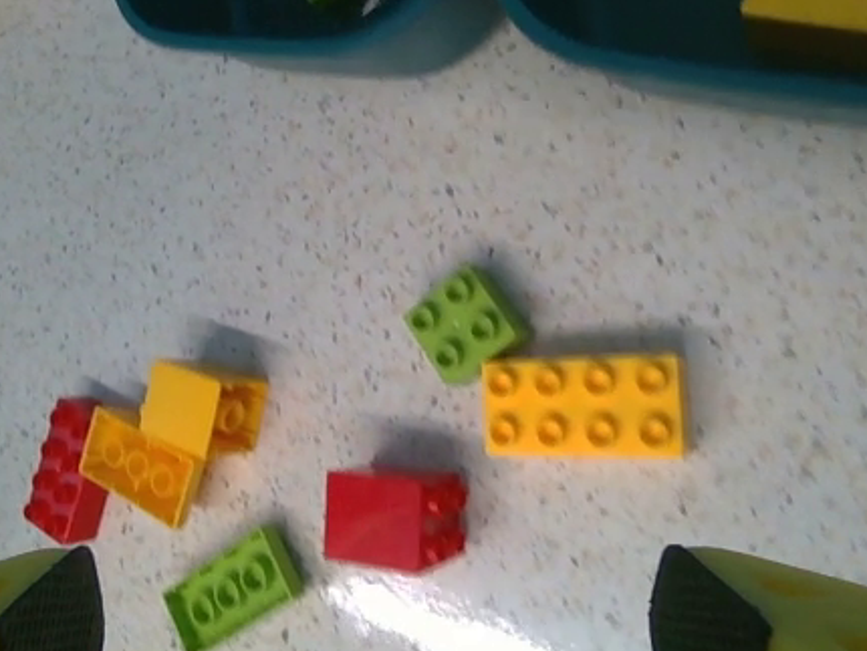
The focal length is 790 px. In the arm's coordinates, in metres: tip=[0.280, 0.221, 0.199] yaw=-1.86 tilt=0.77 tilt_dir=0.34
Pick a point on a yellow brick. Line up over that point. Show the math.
Yellow brick: at (583, 406)
Where the gripper would land: (665, 468)
Gap right in the image ≈ -0.020 m
Gap up in the image ≈ 0.020 m
Image right, in the arm's axes = (cos(yaw), sin(yaw)) = (cos(-1.86), sin(-1.86)) = (-0.285, -0.958)
Image up, in the arm's axes = (-sin(yaw), cos(yaw)) = (0.958, -0.285)
Move = gap right × image right + gap up × image up = -0.020 × (-0.285, -0.958) + 0.020 × (0.958, -0.285) = (0.025, 0.013) m
Target = tip + move = (0.280, 0.221) + (0.025, 0.013) = (0.305, 0.234) m
Distance to move = √(0.025² + 0.013²) = 0.028 m
Lined up already (within 0.02 m)? 0.028 ≥ 0.02, so no
